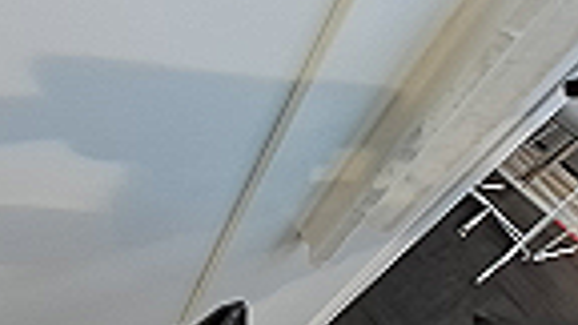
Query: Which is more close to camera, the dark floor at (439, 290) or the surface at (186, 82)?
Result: The surface at (186, 82)
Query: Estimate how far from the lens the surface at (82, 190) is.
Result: Around 131 mm
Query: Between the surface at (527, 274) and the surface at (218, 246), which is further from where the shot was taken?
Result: The surface at (527, 274)
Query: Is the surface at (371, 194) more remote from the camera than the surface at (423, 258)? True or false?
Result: False
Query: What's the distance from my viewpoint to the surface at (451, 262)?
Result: Around 1653 mm
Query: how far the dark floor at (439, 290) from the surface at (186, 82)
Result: Around 1630 mm
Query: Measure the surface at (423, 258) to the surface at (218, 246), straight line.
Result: Around 1564 mm
